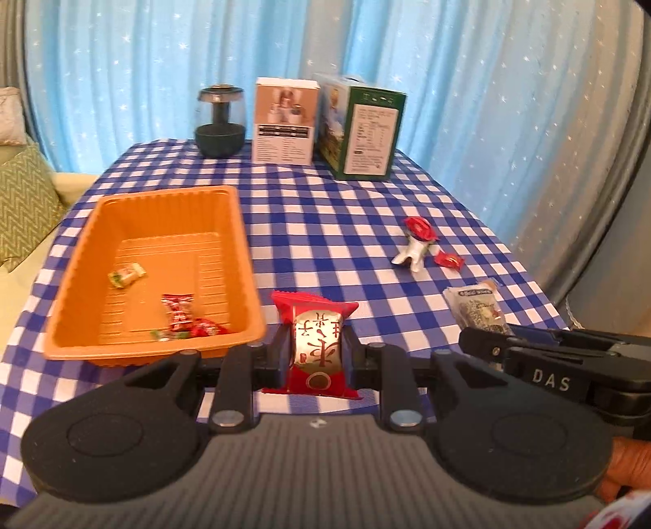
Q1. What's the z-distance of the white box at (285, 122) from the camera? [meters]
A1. I'd say 0.607 m.

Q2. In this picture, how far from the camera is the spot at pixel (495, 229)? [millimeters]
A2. Roughly 1075 mm.

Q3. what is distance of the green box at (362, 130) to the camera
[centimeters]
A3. Depth: 56.6 cm.

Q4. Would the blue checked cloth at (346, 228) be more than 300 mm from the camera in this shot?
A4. Yes.

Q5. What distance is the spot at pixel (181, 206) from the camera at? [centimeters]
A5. It's 40.8 cm away.

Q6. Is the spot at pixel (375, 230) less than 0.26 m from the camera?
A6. No.

